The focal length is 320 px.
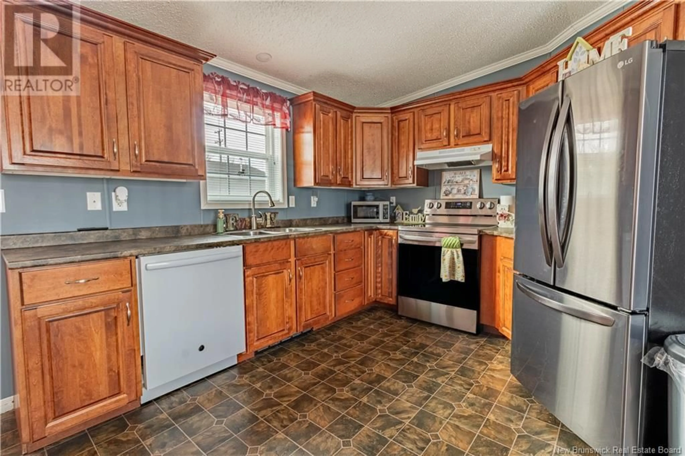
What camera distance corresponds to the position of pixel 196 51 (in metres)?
2.19

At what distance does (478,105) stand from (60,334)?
3490 mm

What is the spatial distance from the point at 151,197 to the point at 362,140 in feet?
7.34

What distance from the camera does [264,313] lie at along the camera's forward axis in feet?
7.93

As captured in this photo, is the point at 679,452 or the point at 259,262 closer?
the point at 679,452

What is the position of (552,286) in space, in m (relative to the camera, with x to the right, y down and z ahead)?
(1.09, 0.30, 1.64)

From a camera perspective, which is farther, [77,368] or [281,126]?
[281,126]

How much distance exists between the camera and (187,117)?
2203 millimetres

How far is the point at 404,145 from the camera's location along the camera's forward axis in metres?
3.56

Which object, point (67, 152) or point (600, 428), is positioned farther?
point (67, 152)

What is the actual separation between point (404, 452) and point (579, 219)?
135cm

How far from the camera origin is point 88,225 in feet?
6.73

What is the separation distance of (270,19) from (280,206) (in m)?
1.64

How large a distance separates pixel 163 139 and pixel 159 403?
5.40ft

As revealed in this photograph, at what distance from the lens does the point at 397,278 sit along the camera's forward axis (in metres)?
3.29

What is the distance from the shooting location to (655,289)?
1.25 meters

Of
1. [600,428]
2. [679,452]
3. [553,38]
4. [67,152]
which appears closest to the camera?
[679,452]

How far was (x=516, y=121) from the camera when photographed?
277cm

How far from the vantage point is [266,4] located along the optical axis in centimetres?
206

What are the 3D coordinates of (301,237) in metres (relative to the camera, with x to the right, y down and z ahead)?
(-0.34, 0.08, 2.64)

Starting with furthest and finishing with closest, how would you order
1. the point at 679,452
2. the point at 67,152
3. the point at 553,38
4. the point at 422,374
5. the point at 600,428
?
1. the point at 553,38
2. the point at 422,374
3. the point at 67,152
4. the point at 600,428
5. the point at 679,452

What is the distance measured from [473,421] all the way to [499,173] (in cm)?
210

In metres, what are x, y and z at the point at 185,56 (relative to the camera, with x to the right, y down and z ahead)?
(-1.08, -1.18, 2.17)
